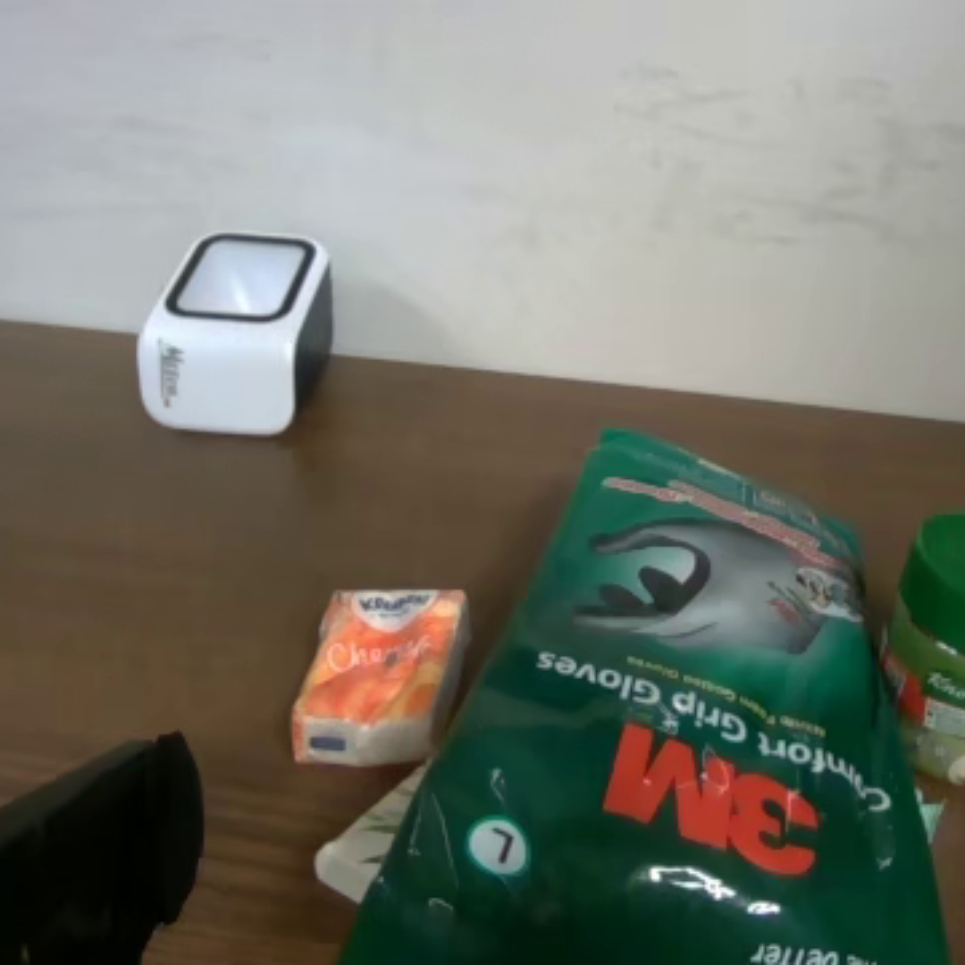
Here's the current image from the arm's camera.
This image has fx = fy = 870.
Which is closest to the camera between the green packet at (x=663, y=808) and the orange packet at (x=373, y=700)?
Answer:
the green packet
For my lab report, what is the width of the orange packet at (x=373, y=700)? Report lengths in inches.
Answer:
approximately 2.1 inches
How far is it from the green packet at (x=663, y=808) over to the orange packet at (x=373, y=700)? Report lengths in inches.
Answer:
approximately 5.0 inches
